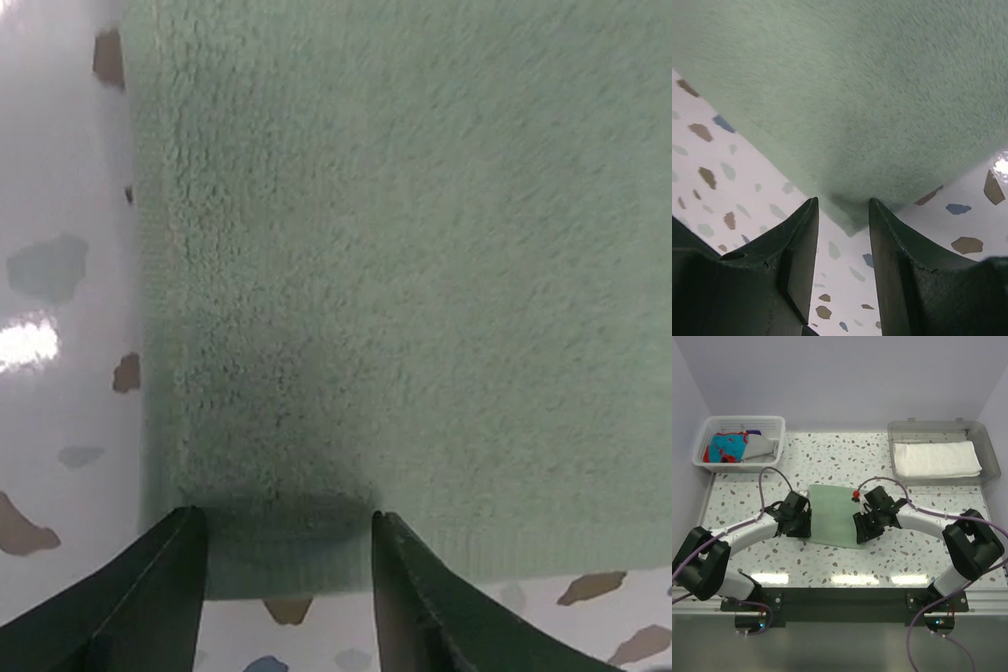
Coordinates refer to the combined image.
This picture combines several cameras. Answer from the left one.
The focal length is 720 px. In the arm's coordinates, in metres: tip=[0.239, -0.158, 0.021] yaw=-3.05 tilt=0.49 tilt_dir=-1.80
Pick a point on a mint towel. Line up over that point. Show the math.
Mint towel: pixel (515, 237)
Where the gripper would land: (280, 505)
Error right in the picture ≈ 0.048 m
Error up in the picture ≈ 0.057 m
Picture right, in the arm's axes = (cos(yaw), sin(yaw)) = (cos(-3.05), sin(-3.05)) = (-0.996, -0.091)
Picture up, in the arm's axes = (-sin(yaw), cos(yaw)) = (0.091, -0.996)
Move = error right × picture right + error up × picture up = 0.048 × (-0.996, -0.091) + 0.057 × (0.091, -0.996) = (-0.043, -0.061) m
Goal = tip + move = (0.239, -0.158) + (-0.043, -0.061) = (0.196, -0.219) m
Distance to move = √((-0.043)² + (-0.061)²) = 0.075 m
Lined up already (within 0.02 m)? 0.075 ≥ 0.02, so no
